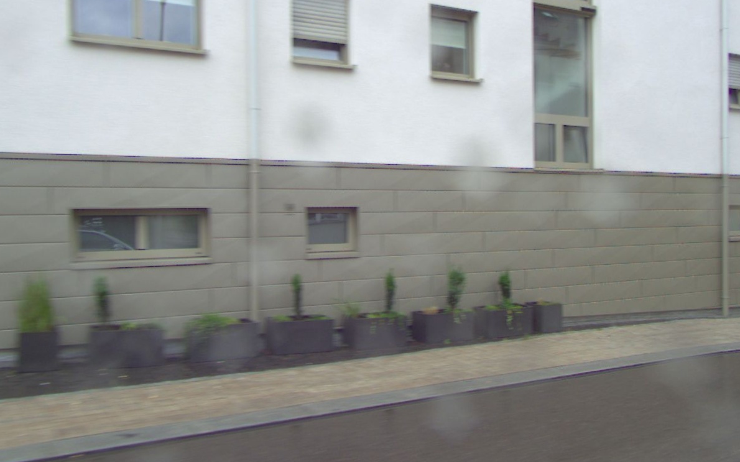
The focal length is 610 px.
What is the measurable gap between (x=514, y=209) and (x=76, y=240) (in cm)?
643

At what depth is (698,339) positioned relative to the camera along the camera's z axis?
898 centimetres

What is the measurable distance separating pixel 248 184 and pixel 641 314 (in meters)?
7.30

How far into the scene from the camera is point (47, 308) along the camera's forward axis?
640cm

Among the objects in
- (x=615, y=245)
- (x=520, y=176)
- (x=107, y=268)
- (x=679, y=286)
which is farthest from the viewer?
(x=679, y=286)

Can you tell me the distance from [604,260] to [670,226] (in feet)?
6.10

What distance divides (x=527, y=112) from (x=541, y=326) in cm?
324

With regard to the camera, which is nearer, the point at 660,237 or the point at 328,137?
the point at 328,137

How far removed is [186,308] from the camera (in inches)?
288

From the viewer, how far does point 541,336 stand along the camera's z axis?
881cm

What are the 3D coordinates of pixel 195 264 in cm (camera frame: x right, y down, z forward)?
(-214, 39, 736)

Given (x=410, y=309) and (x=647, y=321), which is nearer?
(x=410, y=309)

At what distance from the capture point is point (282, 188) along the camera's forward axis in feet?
26.0

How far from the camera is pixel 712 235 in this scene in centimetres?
1234

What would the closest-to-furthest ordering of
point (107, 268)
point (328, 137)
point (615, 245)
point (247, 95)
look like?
point (107, 268) < point (247, 95) < point (328, 137) < point (615, 245)

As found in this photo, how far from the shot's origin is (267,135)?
7794 mm

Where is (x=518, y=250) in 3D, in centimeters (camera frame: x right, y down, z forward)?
(234, 30, 992)

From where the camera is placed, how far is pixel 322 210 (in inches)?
328

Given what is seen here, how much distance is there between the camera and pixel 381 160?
8.68 metres

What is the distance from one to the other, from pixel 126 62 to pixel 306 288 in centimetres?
350

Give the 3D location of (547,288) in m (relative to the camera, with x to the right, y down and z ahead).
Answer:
(2.88, 0.90, 10.23)

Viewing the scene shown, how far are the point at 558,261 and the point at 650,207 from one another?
2.41m

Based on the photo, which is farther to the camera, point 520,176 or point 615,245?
point 615,245
